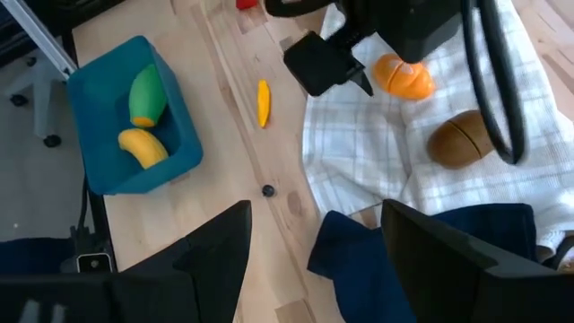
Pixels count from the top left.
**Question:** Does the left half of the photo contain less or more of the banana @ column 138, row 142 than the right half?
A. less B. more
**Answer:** B

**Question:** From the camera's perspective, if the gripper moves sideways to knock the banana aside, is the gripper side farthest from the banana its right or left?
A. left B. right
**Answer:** B

